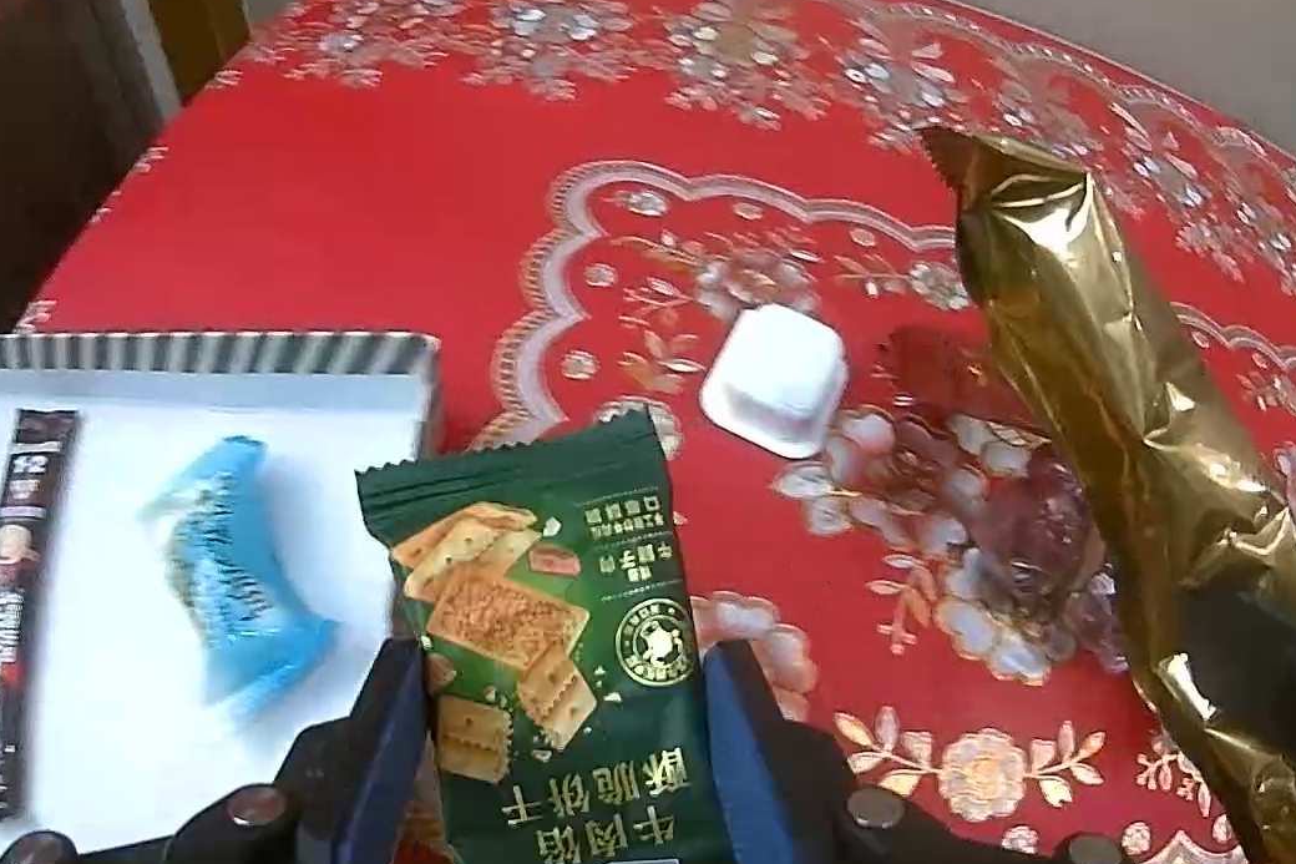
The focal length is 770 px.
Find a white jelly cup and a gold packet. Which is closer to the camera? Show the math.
White jelly cup: pixel (775, 378), depth ≈ 23.7 cm
Gold packet: pixel (1133, 453), depth ≈ 9.3 cm
Depths: 9.3 < 23.7
Closer: gold packet
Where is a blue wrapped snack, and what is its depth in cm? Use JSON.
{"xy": [232, 570], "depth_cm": 18.7}
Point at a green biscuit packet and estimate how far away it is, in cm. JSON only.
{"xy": [560, 665], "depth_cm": 11.8}
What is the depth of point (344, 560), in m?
0.22
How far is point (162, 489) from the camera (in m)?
0.21
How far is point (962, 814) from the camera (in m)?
0.18
